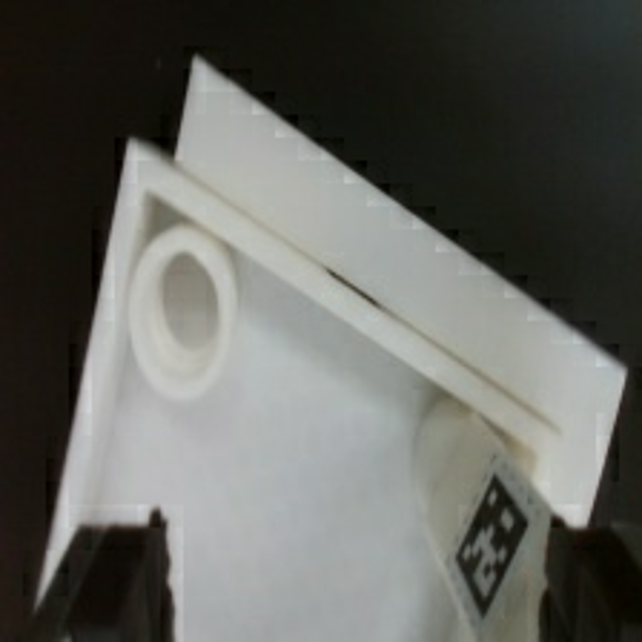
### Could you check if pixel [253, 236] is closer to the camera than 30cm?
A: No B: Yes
B: Yes

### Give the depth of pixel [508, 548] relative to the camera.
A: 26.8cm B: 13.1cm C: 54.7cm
B: 13.1cm

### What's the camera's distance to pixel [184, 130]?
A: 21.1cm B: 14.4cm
B: 14.4cm

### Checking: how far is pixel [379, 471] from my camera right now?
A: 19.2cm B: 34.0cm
A: 19.2cm

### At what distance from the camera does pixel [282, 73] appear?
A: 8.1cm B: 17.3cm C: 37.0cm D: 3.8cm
B: 17.3cm

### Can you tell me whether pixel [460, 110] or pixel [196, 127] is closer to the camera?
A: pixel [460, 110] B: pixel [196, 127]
B: pixel [196, 127]

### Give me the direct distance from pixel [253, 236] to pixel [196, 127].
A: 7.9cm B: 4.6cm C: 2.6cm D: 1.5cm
C: 2.6cm

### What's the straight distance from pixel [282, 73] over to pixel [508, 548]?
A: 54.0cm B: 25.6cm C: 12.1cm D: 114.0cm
C: 12.1cm

